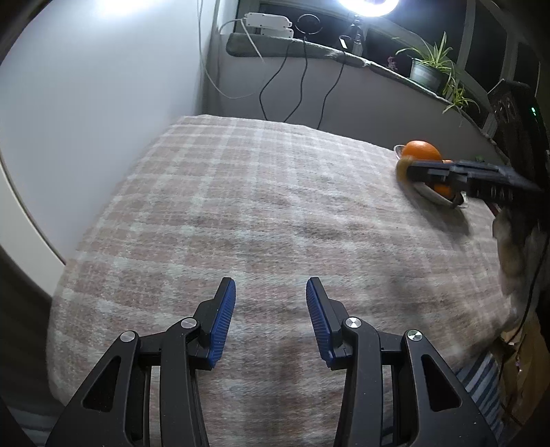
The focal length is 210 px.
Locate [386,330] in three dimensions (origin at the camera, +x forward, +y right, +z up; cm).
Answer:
(13.2, 8.9, -7.9)

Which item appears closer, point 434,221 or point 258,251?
point 258,251

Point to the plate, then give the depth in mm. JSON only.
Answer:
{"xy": [433, 196], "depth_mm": 255}

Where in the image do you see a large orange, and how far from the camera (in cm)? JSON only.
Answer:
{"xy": [421, 150], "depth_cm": 24.7}

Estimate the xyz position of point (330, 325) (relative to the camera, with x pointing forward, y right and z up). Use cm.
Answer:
(7.5, 2.3, -3.8)

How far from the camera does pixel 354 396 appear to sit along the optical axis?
41 millimetres

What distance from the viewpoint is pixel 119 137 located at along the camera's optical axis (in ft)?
0.68

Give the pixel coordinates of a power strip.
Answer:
(268, 20)

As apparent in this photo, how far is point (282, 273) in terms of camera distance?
0.518ft

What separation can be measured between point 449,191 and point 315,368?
0.31 m

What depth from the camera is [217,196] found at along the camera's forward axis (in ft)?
0.68

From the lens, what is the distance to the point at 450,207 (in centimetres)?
28.9

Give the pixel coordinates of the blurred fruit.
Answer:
(402, 170)

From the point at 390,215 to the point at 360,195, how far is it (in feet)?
0.15

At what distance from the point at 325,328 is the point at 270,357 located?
0.201ft

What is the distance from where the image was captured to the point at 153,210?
181 millimetres

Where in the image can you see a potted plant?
[428,69]

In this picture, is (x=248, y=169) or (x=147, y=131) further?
(x=147, y=131)

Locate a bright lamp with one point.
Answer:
(367, 4)

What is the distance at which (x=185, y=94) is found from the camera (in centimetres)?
39.1

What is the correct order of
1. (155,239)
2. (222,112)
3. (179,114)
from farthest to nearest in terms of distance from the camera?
(222,112)
(179,114)
(155,239)

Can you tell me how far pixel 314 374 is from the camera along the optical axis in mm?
109

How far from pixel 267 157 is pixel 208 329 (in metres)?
0.24
